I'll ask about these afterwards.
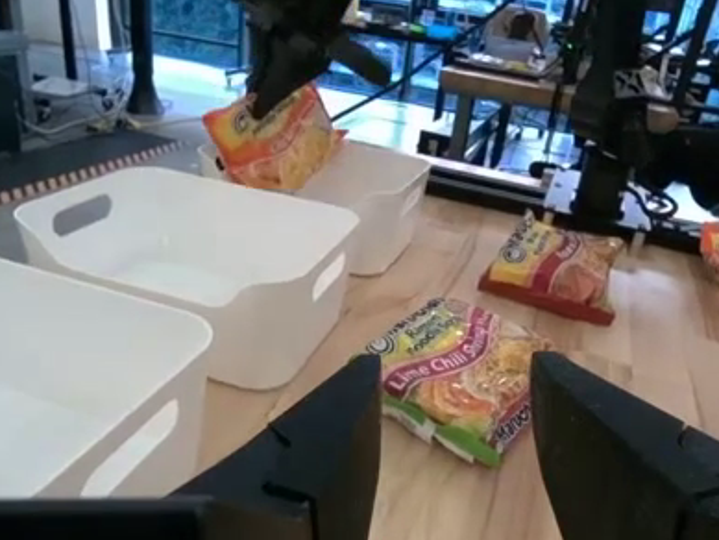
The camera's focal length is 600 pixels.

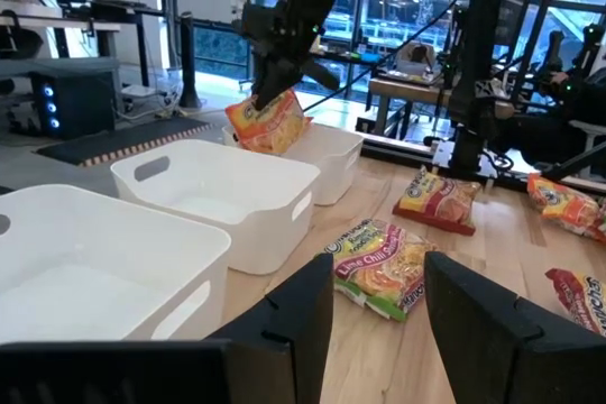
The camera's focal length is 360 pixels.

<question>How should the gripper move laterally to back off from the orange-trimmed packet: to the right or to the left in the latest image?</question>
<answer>left</answer>
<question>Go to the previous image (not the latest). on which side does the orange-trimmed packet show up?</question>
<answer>right</answer>
